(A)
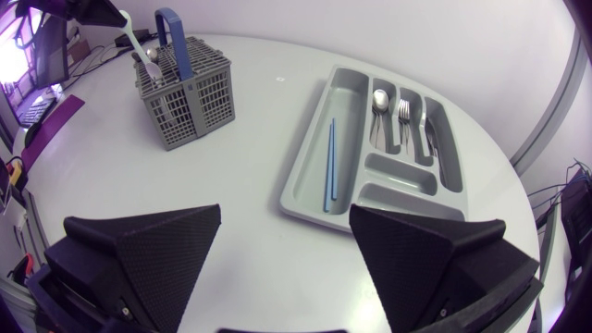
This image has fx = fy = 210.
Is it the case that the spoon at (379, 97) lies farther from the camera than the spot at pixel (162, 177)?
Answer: yes
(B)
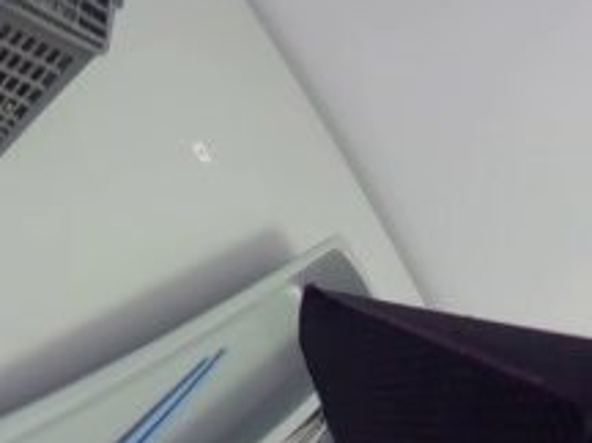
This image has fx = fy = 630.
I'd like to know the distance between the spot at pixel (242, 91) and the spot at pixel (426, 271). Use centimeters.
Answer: 31.1 centimetres
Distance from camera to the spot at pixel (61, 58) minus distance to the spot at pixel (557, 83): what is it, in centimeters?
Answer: -33.8 centimetres
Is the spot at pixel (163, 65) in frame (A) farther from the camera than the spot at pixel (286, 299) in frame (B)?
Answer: no
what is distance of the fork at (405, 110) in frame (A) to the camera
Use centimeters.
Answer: 41.1 centimetres
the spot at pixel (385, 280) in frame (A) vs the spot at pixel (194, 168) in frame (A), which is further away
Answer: the spot at pixel (194, 168) in frame (A)
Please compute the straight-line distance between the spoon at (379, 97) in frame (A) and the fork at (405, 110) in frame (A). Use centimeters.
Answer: 6.8 centimetres
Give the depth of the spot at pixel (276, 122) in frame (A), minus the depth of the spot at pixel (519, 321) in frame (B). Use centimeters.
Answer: -31.9 centimetres
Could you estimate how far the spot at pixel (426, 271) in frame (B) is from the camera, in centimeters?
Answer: 74.8 centimetres
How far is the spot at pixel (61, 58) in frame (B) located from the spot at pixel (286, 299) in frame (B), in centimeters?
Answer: 29.0 centimetres
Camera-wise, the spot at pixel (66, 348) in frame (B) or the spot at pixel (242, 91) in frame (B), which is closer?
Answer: the spot at pixel (66, 348) in frame (B)
